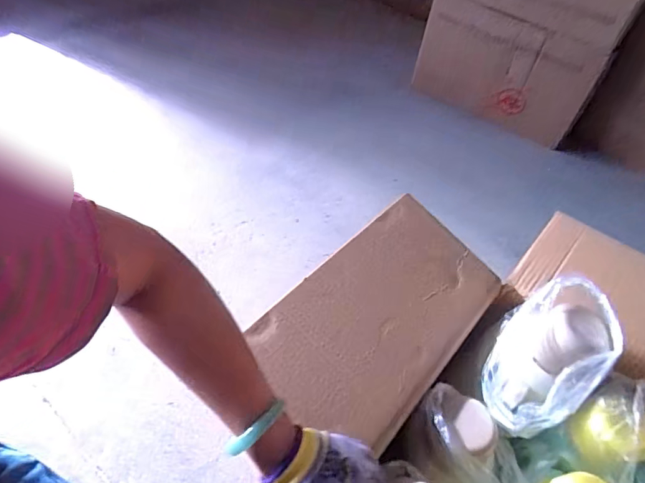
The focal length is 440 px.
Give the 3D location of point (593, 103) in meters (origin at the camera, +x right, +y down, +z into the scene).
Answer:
(0.826, -0.422, 1.328)

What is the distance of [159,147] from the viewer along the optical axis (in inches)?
67.46

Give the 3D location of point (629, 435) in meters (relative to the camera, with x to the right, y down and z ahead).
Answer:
(0.365, 0.231, 0.519)

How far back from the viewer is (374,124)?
152.1 centimetres

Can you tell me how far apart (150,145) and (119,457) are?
126.6 centimetres

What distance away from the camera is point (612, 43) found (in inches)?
47.00

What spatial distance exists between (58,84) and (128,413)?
4.512 feet

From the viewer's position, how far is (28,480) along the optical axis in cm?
36.9

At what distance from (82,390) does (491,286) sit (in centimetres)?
75.0

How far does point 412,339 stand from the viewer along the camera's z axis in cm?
57.2

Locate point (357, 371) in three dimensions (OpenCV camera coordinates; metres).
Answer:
(0.042, 0.158, 0.528)

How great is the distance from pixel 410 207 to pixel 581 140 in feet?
3.402

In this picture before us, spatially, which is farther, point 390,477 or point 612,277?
point 612,277

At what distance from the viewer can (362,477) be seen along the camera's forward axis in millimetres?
415

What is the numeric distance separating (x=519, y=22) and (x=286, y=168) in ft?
2.814

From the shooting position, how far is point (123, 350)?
34.44 inches

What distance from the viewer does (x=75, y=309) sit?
0.845 feet

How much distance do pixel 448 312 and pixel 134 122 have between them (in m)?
1.509

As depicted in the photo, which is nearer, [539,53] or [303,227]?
[303,227]

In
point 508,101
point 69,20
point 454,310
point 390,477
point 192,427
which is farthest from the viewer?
point 69,20

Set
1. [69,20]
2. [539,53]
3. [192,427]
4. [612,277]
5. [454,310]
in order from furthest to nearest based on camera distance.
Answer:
[69,20] > [539,53] > [192,427] > [612,277] > [454,310]

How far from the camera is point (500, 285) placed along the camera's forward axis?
2.179 feet

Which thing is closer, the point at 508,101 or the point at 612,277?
the point at 612,277
